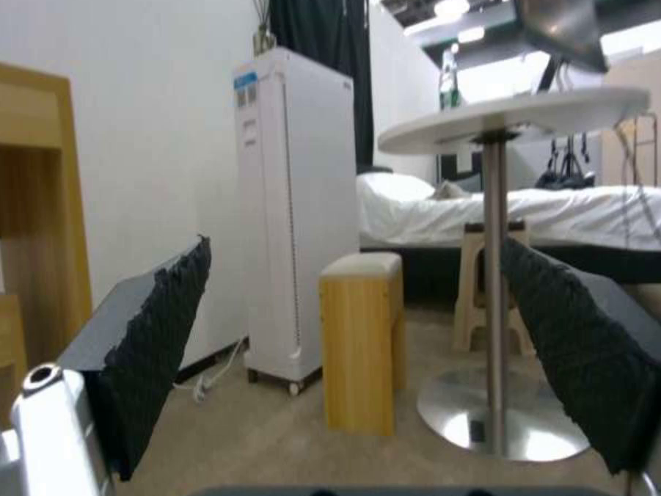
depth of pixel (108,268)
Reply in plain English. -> Approximately 141cm.
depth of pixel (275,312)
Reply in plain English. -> Approximately 148cm.
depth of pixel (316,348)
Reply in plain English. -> Approximately 155cm.
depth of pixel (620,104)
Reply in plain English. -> Approximately 90cm.
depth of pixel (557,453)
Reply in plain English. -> Approximately 101cm.
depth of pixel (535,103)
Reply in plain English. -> Approximately 85cm.
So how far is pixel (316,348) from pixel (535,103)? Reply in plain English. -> I'd say 106cm.
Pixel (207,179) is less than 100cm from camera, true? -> no
